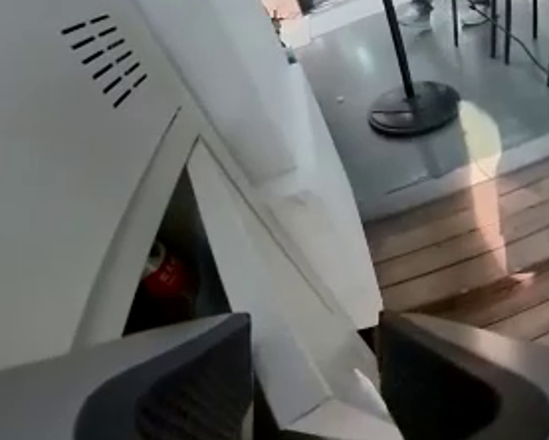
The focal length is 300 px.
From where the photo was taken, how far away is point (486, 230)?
794 millimetres

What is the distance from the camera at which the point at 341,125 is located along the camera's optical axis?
1366 millimetres

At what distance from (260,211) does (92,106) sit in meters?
0.237

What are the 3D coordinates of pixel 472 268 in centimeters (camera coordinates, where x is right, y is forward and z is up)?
(56.5, 76.0, -15.8)

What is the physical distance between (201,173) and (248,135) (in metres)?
0.129

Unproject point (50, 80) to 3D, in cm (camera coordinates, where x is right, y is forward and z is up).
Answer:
(-12.2, 13.1, 6.9)

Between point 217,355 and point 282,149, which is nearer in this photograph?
point 217,355

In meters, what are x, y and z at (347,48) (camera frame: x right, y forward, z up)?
(0.561, 2.045, 1.343)

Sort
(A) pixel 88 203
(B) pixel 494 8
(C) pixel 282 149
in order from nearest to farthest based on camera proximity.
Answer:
(A) pixel 88 203, (C) pixel 282 149, (B) pixel 494 8

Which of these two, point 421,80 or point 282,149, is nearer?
point 282,149

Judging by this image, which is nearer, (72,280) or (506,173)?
(72,280)

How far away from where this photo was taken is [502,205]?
0.811 m

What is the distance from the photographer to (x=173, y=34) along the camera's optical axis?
266 mm

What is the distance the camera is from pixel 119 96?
18.4cm

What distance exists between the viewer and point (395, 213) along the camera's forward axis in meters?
1.004

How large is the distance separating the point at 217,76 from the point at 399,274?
789 mm

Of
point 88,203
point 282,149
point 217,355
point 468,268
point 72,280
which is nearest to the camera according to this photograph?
point 217,355

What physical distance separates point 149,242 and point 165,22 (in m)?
0.225

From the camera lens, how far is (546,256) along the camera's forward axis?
2.157 ft

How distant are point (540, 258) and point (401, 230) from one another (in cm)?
43.9

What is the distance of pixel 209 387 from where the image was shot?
8.0 centimetres

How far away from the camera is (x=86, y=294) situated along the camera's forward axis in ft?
0.414

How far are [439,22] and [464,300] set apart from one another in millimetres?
2014
